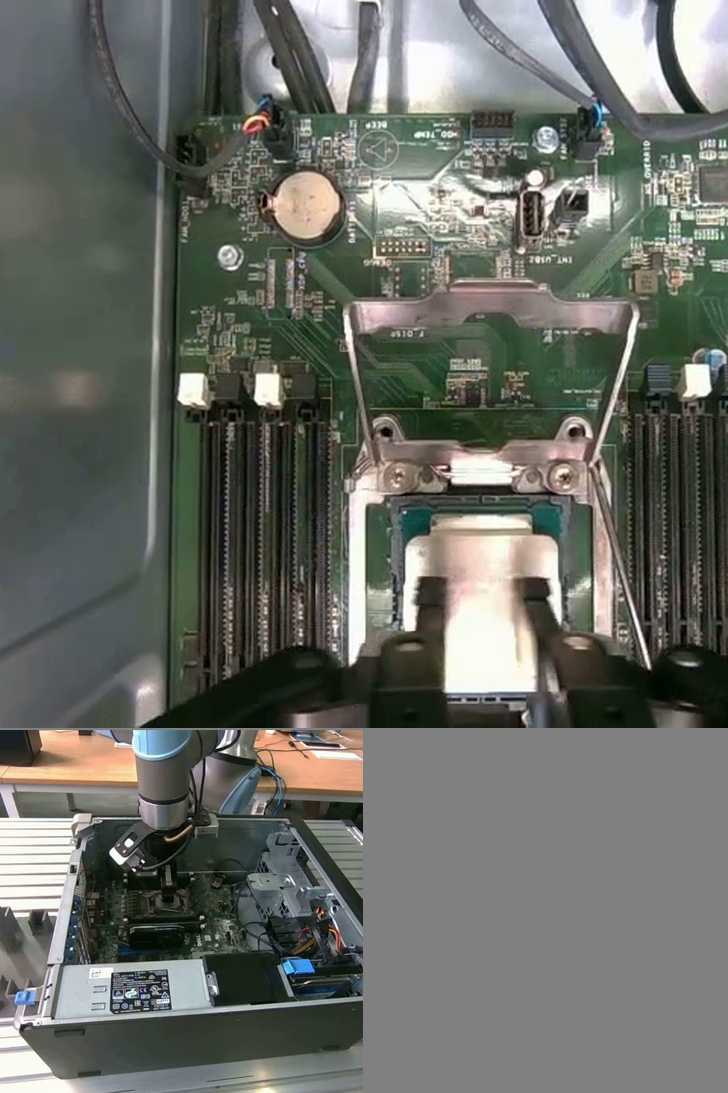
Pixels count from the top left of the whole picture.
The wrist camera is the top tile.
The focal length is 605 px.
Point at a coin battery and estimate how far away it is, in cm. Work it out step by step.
Position in the image: (305, 205)
Edges: (282, 177), (330, 240)
Size in the image = √((330 - 282)² + (240 - 177)²) = 79 px
Actual size ≈ 2.3 cm
Depth = focal length × actual size / size in the image = 605 × 2.3 / 79 = 17.6 cm
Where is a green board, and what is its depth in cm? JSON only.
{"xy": [696, 273], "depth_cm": 17.9}
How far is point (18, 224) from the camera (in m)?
0.12
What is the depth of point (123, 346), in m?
0.16
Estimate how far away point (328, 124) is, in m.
0.18
